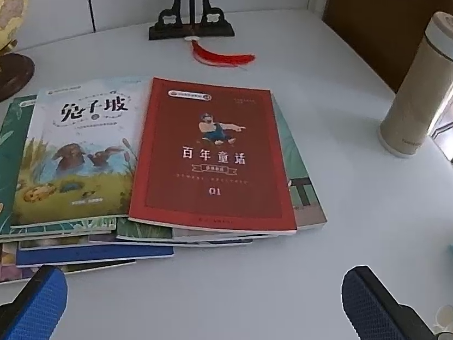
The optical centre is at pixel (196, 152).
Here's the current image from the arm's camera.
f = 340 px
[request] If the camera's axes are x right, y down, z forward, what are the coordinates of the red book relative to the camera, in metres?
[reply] (0.011, -0.017, 0.372)
